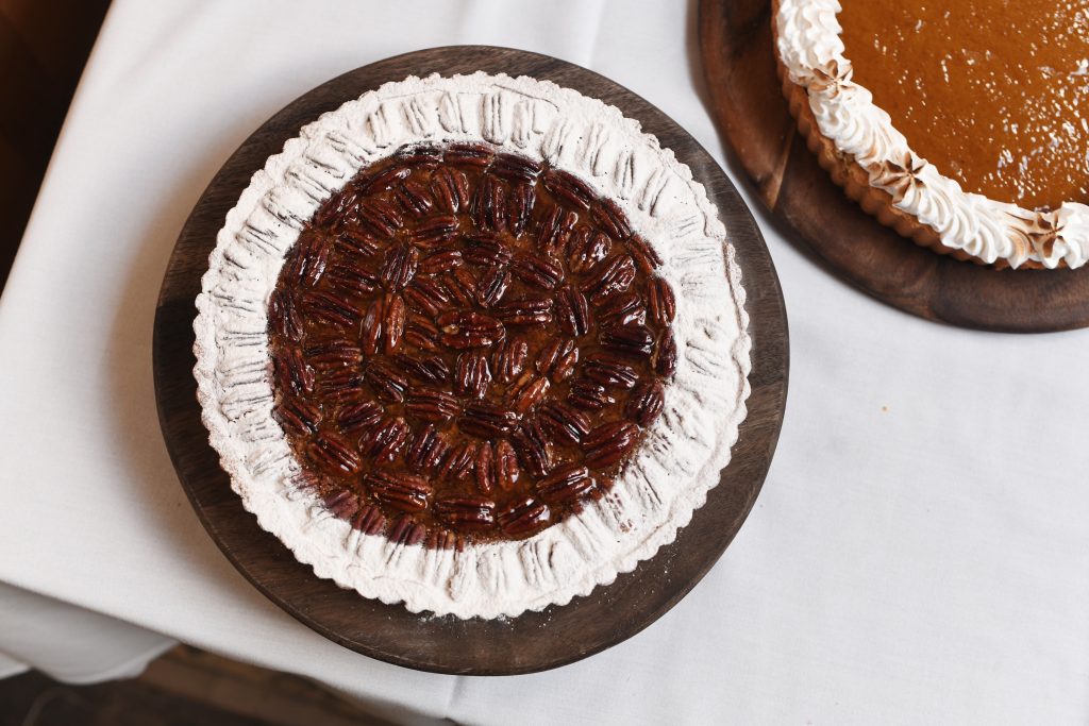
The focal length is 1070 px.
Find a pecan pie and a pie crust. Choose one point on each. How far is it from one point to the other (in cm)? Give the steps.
Pecan pie: pixel (473, 344), depth: about 52.4 cm
Pie crust: pixel (665, 443), depth: about 51.9 cm
Offset in the image plane: about 10.5 cm
Depth offset = 52.4 - 51.9 = 0.5 cm
Straight-line distance = sqrt(offset in the image plane^2 + depth offset^2) = sqrt(10.5^2 + 0.5^2) = 10.5 cm
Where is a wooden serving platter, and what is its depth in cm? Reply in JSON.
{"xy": [398, 622], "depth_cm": 50.4}
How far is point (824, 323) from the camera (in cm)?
59.2
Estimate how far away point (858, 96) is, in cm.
55.3
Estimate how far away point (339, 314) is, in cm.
52.2
